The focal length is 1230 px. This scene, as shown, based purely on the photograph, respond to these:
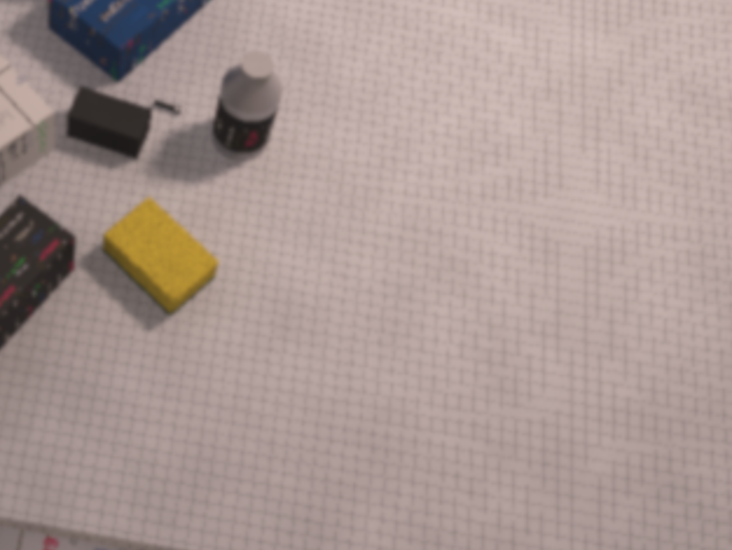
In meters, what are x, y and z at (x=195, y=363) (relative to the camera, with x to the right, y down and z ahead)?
(-0.156, 0.083, 1.137)

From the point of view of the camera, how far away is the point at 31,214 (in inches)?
42.75

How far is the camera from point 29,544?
1857mm

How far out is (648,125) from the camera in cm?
136.4

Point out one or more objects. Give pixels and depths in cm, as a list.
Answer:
- bottle (246, 108): 116.0 cm
- sponge (160, 256): 113.7 cm

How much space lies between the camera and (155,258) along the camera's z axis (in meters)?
1.14

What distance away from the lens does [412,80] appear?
1327mm

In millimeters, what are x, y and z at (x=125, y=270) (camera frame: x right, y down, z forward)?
(-226, -4, 1155)

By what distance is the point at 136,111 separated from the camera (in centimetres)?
119.4

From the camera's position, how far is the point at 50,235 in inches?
42.56

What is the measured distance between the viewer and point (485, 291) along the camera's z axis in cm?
123.7
